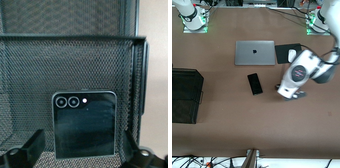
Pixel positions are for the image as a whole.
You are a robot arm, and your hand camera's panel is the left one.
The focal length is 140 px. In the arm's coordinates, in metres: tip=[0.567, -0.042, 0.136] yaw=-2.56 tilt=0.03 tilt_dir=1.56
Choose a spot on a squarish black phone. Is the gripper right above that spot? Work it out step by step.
Squarish black phone: pixel (84, 124)
Where the gripper would land: (86, 127)
Error right in the image ~ -0.002 m
Error up in the image ~ 0.004 m
Image right, in the arm's axes = (cos(yaw), sin(yaw)) = (cos(-2.56), sin(-2.56)) = (-0.836, -0.549)
Image up, in the arm's axes = (-sin(yaw), cos(yaw)) = (0.549, -0.836)
Move = error right * image right + error up * image up = -0.002 * (-0.836, -0.549) + 0.004 * (0.549, -0.836) = (0.004, -0.002) m
New position = tip + move = (0.567, -0.042) + (0.004, -0.002) = (0.571, -0.044) m
Distance to move = sqrt(0.004**2 + (-0.002)**2) = 0.004 m
Lined up (within 0.02 m)? 0.004 < 0.02, so yes
